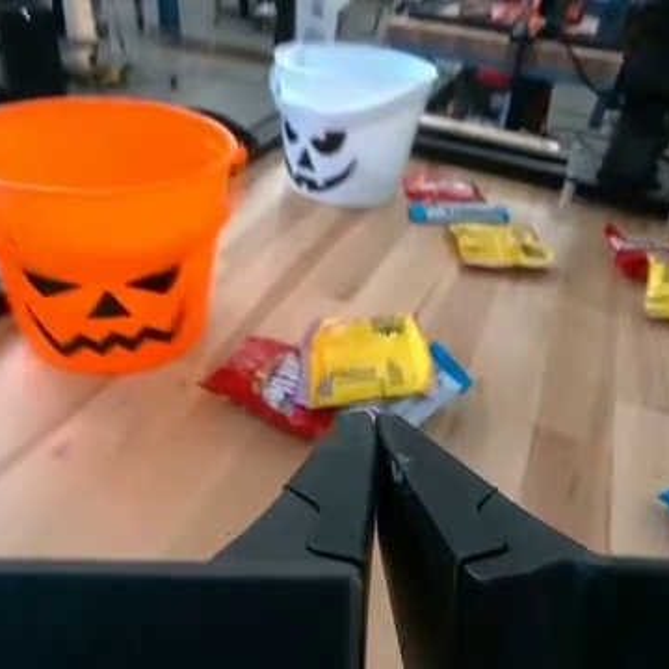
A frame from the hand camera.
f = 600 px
**Which way in the image would the yellow candy packet at pixel (367,354) need to slide to cover the red packet at pixel (255,380), right or left?**
left

**Interpolating halfway from the red packet at pixel (255,380) toward the yellow candy packet at pixel (367,354), is the new point to the left or right of where you started?**
right

**To put the orange bucket at pixel (90,203) dead centre, is aiming the camera a bit more to the left the correct fix?**
yes

